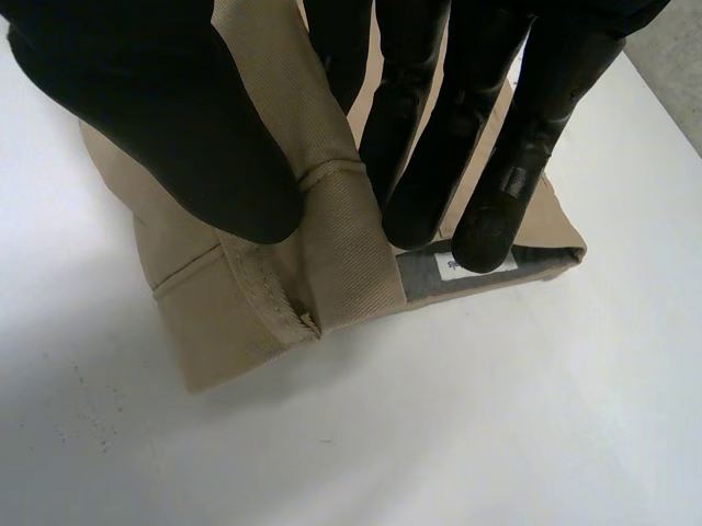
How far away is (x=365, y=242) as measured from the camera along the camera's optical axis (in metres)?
0.11

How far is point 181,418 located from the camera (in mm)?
153

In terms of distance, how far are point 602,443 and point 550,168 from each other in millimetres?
221

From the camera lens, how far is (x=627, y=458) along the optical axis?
0.27 metres

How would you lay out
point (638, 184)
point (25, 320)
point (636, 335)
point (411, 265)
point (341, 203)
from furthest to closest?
point (638, 184)
point (636, 335)
point (411, 265)
point (25, 320)
point (341, 203)

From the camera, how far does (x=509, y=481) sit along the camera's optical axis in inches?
8.48

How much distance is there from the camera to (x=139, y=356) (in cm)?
15.5

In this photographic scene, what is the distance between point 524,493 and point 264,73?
227 millimetres

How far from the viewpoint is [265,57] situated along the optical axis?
111 mm

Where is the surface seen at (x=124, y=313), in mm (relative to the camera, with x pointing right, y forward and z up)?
(-82, 158, -20)

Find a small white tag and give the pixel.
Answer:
(450, 267)

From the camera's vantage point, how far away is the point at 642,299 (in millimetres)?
356

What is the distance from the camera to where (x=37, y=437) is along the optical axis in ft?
0.43

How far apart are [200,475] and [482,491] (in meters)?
0.13

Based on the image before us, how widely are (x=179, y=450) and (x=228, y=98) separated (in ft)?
0.42

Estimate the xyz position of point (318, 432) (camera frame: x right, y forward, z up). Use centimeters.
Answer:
(-1.2, 17.6, -7.1)

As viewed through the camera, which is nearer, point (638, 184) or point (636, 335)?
point (636, 335)

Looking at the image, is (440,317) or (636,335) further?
(636,335)
